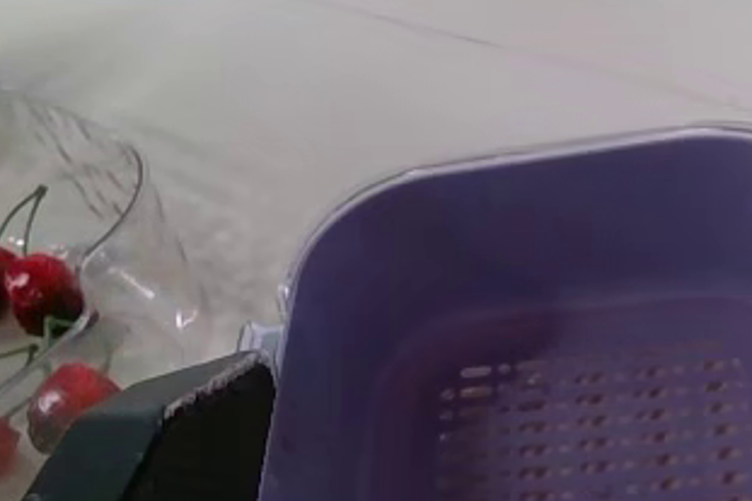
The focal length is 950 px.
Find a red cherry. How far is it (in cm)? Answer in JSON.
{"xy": [78, 386], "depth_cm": 33.4}
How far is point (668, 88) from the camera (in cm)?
39.8
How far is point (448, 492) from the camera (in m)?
0.271
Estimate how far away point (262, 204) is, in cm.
39.0
